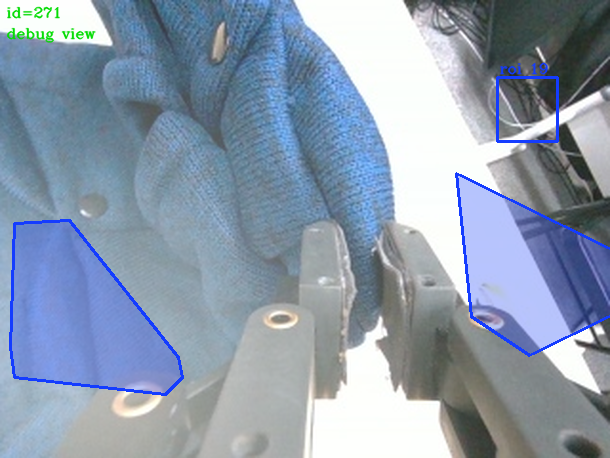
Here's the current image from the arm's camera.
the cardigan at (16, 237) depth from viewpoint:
18 centimetres
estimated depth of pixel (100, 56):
20 centimetres
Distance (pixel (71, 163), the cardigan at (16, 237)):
4 centimetres
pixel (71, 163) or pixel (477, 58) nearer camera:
pixel (71, 163)
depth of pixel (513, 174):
153 centimetres
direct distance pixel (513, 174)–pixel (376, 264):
164 centimetres
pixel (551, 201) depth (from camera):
161 centimetres
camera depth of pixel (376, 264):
10 centimetres
